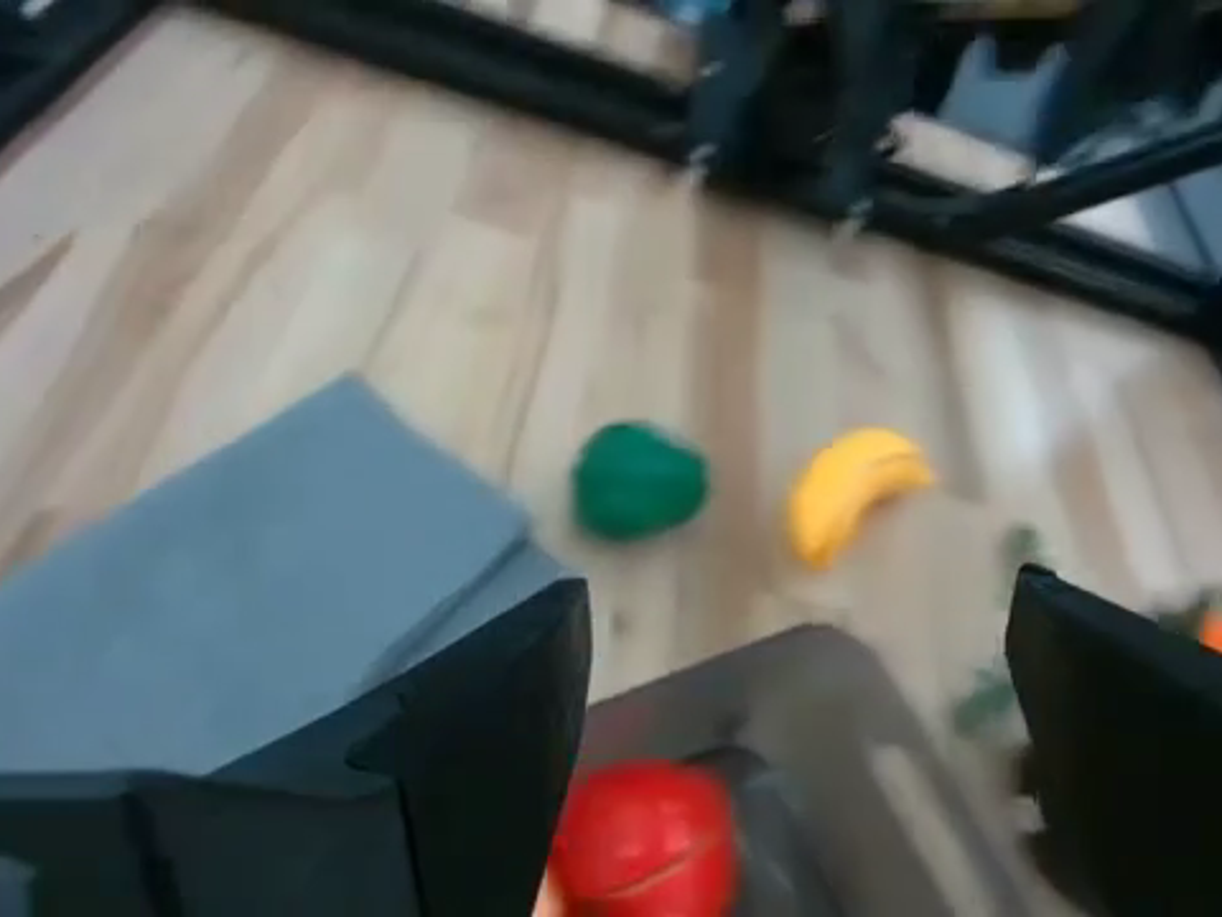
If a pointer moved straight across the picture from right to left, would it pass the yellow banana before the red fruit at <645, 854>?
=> Yes
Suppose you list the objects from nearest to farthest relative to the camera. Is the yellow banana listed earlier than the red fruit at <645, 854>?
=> No
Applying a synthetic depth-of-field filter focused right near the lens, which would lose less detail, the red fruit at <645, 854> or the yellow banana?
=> The red fruit
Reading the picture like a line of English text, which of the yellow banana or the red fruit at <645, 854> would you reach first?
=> The red fruit
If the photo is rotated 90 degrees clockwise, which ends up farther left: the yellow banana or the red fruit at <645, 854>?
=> The red fruit
